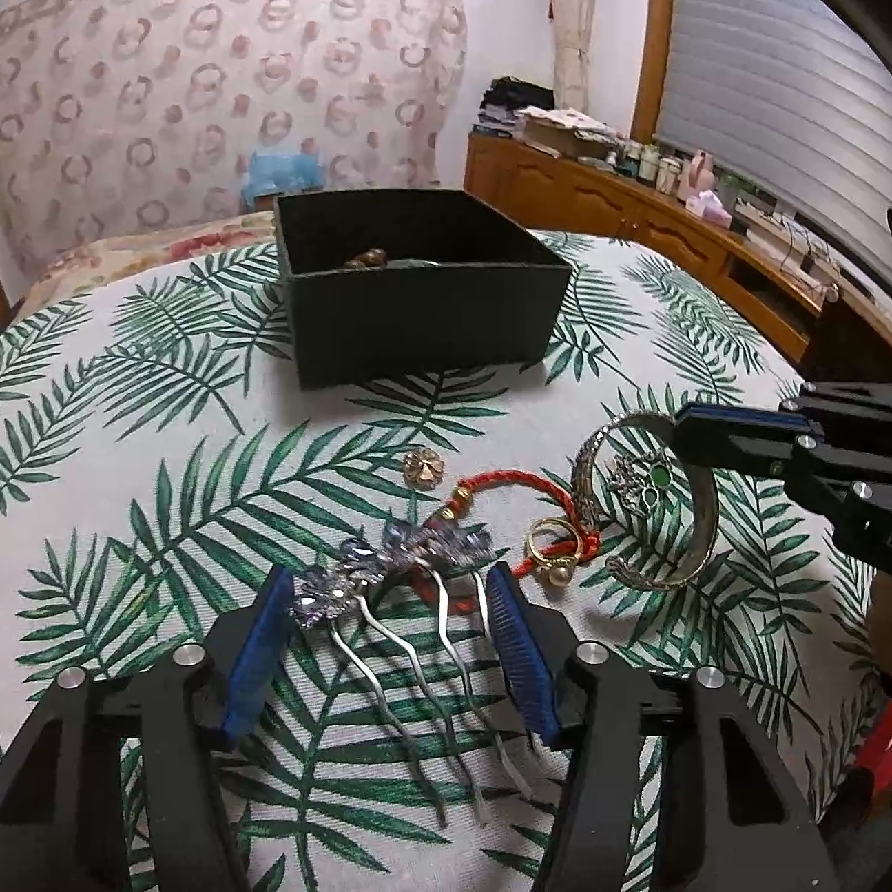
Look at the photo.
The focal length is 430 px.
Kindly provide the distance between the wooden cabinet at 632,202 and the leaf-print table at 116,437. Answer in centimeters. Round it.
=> approximately 162 centimeters
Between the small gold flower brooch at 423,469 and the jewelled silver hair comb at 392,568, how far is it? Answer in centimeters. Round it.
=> approximately 4 centimeters
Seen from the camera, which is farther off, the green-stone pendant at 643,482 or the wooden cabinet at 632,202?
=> the wooden cabinet
